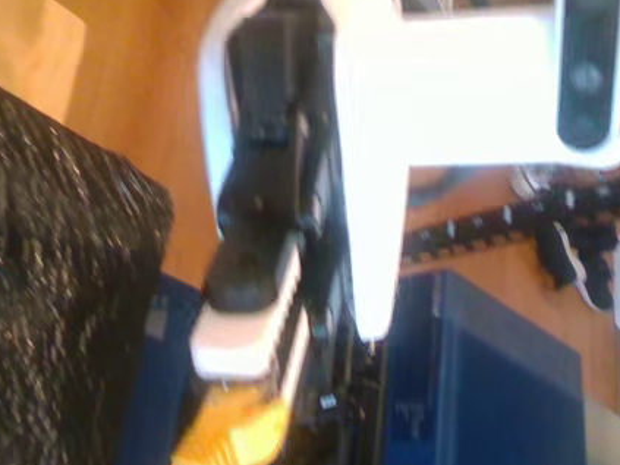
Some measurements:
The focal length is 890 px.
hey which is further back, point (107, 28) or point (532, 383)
point (107, 28)

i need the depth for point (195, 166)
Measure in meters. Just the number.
2.182

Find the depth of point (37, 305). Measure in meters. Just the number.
0.621

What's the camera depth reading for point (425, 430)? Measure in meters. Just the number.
0.585

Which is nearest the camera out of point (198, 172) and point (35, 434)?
point (35, 434)

